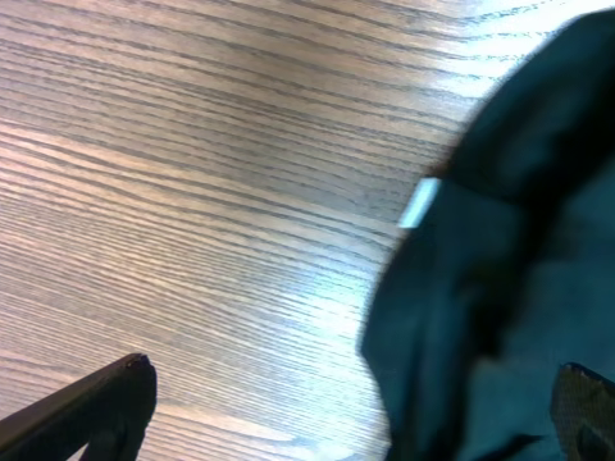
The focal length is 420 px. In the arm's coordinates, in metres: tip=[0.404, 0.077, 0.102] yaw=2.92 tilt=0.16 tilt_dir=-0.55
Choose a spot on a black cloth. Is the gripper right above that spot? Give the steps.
Black cloth: pixel (581, 255)
Going straight down, the gripper lands at: (390, 214)
Gap right in the image ≈ 0.087 m
Gap up in the image ≈ -0.013 m
Image right, in the arm's axes = (cos(yaw), sin(yaw)) = (cos(2.92), sin(2.92)) = (-0.976, 0.220)
Image up, in the arm's axes = (-sin(yaw), cos(yaw)) = (-0.220, -0.976)
Move = gap right × image right + gap up × image up = 0.087 × (-0.976, 0.220) + (-0.013) × (-0.220, -0.976) = (-0.082, 0.032) m
Goal = tip + move = (0.404, 0.077) + (-0.082, 0.032) = (0.322, 0.109) m
Length of the move = √((-0.082)² + 0.032²) = 0.088 m
Lined up (within 0.02 m)? 0.088 ≥ 0.02, so no
